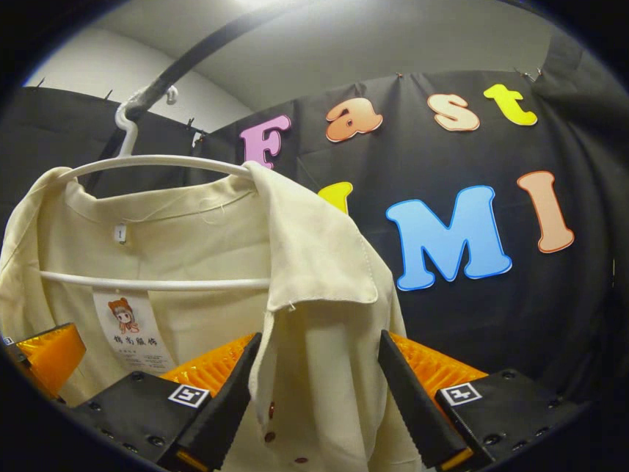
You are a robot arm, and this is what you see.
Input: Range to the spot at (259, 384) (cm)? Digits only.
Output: 9.5
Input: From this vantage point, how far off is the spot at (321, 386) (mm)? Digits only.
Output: 112
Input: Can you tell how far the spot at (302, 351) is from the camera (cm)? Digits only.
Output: 12.0
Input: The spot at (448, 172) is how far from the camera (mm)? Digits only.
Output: 602
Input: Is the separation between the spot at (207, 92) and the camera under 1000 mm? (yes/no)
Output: No
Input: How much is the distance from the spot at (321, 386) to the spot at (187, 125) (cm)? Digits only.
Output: 159.9
